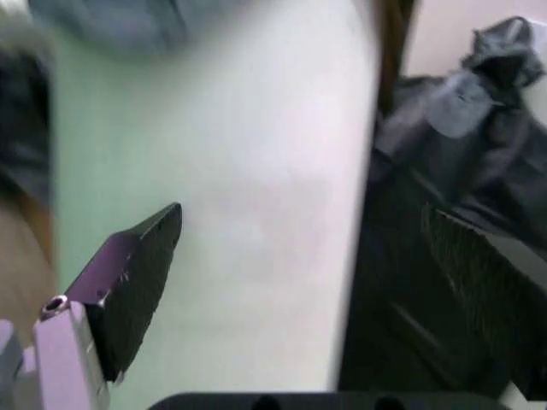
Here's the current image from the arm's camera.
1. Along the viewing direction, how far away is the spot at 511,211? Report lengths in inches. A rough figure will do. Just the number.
11
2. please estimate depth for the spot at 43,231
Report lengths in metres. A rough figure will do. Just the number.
0.53
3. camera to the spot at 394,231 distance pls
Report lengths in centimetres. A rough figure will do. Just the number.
34
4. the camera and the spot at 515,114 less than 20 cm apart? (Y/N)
N
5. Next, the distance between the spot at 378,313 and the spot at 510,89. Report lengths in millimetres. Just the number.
245
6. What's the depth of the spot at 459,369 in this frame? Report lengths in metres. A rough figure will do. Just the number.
0.28
